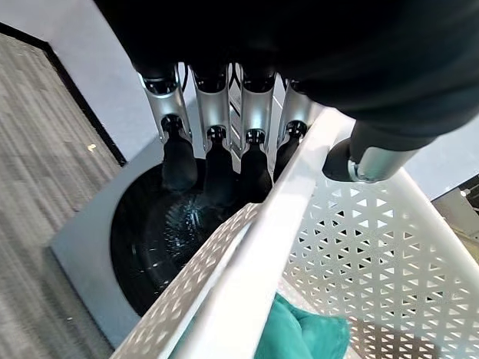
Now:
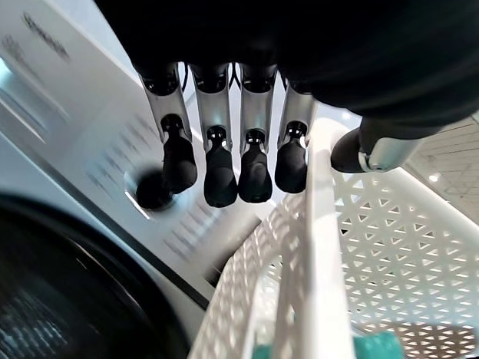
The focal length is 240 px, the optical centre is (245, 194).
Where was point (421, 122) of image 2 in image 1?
on the gripper
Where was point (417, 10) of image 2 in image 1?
on the gripper
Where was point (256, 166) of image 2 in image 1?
moved
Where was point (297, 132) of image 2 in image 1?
on the gripper
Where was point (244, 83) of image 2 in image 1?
on the gripper
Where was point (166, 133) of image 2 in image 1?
on the gripper
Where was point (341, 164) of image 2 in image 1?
on the gripper
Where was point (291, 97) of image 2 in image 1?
on the gripper
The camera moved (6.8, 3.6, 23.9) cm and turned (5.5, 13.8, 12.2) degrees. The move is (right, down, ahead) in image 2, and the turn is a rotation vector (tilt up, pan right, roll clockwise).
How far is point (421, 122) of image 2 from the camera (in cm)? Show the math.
Same point in image 1: it moves with the camera, so can't triangulate
Depth by eye ≈ 6.0 cm
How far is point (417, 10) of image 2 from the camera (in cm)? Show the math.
Same point in image 1: it moves with the camera, so can't triangulate
Depth by eye ≈ 3.7 cm
